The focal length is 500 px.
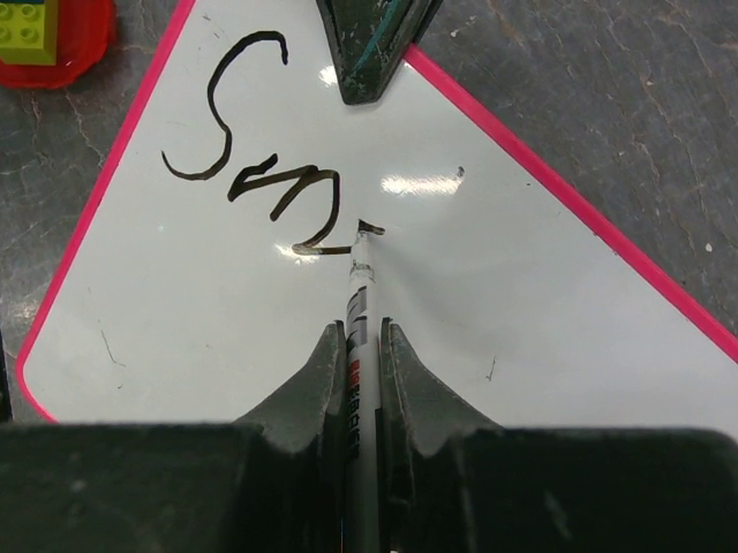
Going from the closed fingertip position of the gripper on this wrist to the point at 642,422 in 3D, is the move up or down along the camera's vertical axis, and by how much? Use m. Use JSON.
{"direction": "down", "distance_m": 0.038}

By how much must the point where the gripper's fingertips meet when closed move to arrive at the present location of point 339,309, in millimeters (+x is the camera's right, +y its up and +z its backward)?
(-12, 3, -62)

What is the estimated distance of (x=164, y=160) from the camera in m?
0.214

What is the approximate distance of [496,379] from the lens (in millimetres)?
199

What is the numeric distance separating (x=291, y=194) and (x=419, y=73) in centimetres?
6.8

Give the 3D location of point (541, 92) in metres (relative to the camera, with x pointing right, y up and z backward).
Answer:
(0.150, 0.160, -0.430)

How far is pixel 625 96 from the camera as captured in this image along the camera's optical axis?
1.449ft

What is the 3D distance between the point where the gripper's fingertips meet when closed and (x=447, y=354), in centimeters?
6.4

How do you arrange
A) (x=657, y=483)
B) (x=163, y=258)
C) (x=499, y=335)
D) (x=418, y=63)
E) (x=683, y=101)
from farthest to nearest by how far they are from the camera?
1. (x=683, y=101)
2. (x=163, y=258)
3. (x=499, y=335)
4. (x=418, y=63)
5. (x=657, y=483)

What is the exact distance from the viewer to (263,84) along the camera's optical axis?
0.190 metres

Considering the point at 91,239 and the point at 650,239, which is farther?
the point at 650,239

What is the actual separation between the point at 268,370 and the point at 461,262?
0.350 feet

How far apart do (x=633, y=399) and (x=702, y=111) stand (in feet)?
1.284

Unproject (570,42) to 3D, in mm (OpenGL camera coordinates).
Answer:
(181, 211, -444)

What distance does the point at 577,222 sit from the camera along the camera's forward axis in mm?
170

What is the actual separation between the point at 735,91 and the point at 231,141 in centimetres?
49.0

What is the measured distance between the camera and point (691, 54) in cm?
46.1

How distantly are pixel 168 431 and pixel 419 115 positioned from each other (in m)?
0.160

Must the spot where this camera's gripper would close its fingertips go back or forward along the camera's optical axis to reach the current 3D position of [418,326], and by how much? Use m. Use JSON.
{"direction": "forward", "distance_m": 0.053}

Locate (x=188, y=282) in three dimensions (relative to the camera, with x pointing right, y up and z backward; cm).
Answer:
(-8.4, -0.3, -23.2)

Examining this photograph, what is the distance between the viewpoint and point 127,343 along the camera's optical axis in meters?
0.256

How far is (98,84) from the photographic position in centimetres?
37.2

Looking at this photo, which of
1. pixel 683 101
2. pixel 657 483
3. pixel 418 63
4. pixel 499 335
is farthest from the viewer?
pixel 683 101

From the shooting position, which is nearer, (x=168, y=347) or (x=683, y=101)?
(x=168, y=347)

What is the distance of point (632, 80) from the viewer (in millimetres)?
446

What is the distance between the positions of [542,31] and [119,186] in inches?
15.25

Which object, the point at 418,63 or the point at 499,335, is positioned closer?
the point at 418,63
